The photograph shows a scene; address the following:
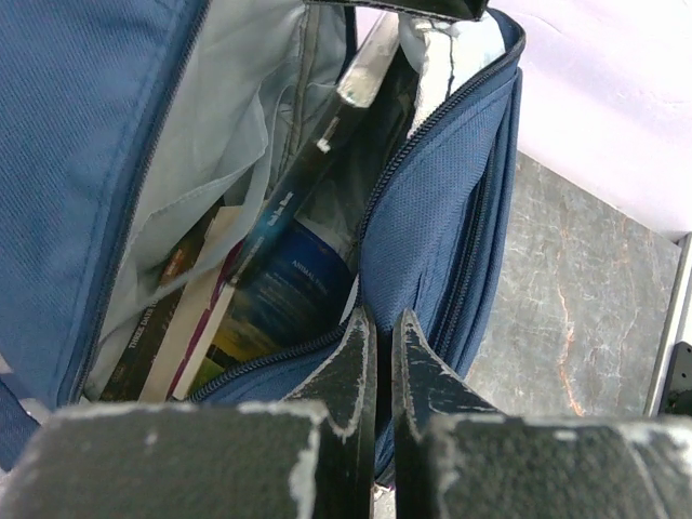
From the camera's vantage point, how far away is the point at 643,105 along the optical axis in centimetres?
59.4

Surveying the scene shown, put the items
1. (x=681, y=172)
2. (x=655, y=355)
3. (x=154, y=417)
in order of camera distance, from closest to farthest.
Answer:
1. (x=154, y=417)
2. (x=655, y=355)
3. (x=681, y=172)

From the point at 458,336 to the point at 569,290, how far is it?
0.52 meters

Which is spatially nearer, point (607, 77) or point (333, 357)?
point (333, 357)

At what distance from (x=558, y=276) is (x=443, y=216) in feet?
1.76

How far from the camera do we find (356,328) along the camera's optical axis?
0.12m

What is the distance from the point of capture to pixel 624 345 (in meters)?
0.57

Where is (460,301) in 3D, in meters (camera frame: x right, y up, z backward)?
(0.038, -0.014, -0.151)

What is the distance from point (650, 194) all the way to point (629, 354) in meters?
0.27

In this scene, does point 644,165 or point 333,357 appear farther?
point 644,165

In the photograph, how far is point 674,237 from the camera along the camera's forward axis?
0.68 meters

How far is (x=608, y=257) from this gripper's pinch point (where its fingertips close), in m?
0.60

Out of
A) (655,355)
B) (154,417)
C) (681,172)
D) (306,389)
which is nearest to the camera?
(154,417)

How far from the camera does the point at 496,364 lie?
0.53 meters

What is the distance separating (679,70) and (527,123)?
0.711 feet

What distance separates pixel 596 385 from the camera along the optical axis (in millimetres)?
538

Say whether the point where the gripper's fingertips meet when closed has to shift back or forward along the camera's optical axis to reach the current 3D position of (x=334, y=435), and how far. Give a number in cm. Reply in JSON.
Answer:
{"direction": "back", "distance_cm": 10.7}

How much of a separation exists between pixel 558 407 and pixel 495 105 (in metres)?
0.48

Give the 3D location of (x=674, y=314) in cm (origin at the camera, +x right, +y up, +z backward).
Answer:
(45.6, -7.6, -60.4)

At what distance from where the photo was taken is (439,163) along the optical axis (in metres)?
0.14

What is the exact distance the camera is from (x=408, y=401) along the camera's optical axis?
0.253 feet

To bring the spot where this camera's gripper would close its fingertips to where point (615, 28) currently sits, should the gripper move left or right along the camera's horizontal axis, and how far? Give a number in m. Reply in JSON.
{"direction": "right", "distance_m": 0.323}

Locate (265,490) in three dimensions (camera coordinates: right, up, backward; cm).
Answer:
(-0.5, -1.5, -3.2)

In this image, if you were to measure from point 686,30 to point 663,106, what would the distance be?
99 millimetres

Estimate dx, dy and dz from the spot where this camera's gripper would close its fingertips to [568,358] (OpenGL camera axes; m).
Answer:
(0.261, -0.103, -0.401)

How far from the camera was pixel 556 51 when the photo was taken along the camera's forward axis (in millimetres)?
612

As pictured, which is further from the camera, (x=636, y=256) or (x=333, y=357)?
(x=636, y=256)
